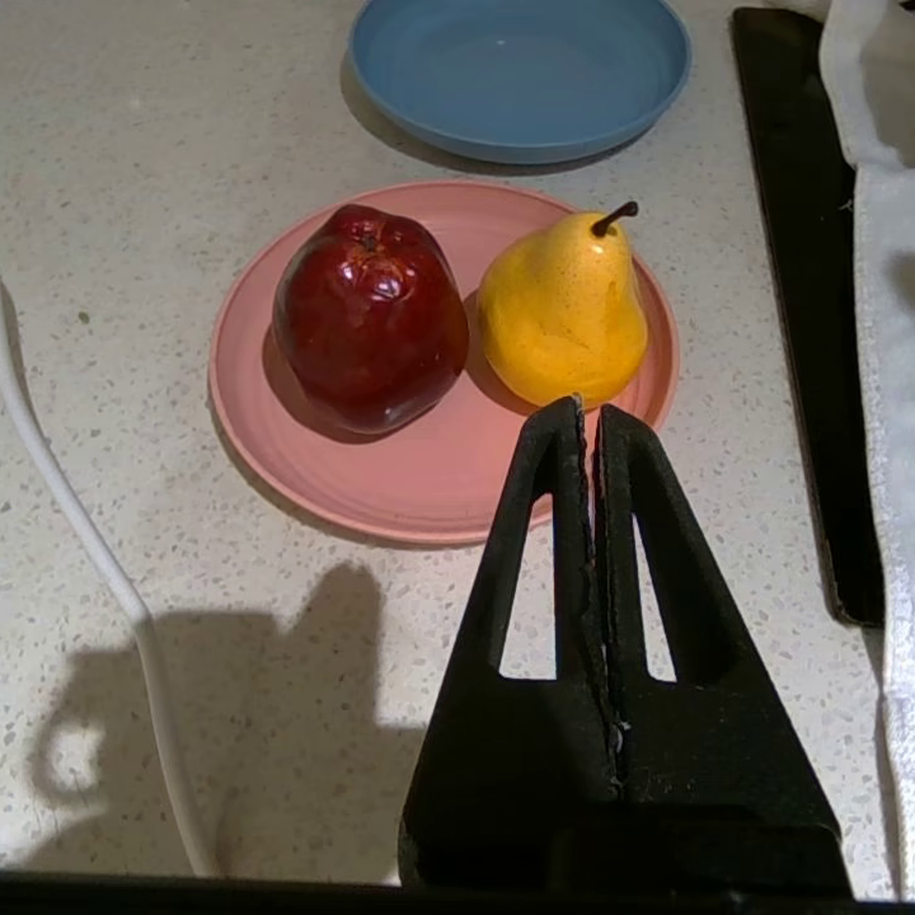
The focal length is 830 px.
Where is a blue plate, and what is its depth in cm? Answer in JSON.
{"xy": [521, 80], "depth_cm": 49.9}
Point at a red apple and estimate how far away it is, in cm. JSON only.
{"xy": [369, 303], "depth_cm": 29.5}
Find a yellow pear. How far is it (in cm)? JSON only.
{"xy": [561, 309], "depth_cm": 31.5}
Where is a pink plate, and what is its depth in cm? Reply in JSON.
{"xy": [408, 484], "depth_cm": 34.3}
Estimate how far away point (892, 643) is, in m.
0.308
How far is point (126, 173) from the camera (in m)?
0.444
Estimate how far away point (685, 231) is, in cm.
43.9
